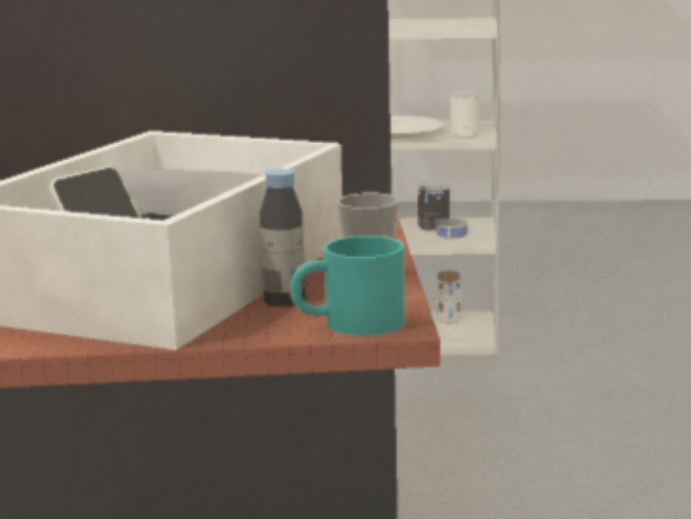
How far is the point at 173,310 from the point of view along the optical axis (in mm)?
1149

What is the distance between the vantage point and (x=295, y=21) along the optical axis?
1754mm

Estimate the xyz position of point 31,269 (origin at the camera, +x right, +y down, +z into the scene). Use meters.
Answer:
(-0.300, 0.009, 1.203)

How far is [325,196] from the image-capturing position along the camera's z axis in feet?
4.698

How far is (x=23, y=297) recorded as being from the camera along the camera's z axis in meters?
1.217

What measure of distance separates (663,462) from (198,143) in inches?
60.34

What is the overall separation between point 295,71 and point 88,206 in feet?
1.869

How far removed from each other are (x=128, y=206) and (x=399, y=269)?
309 millimetres

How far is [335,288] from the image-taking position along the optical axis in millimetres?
1178

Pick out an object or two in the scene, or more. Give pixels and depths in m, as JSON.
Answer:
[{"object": "mug", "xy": [357, 286], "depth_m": 1.165}, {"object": "bowl", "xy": [179, 187], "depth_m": 1.339}, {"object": "bottle", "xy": [281, 238], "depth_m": 1.247}]

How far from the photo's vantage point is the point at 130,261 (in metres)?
1.153

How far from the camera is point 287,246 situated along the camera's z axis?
125.0 centimetres

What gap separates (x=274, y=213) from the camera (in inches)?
48.87

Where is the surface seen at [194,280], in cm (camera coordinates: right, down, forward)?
(-14.2, 2.0, 117.8)
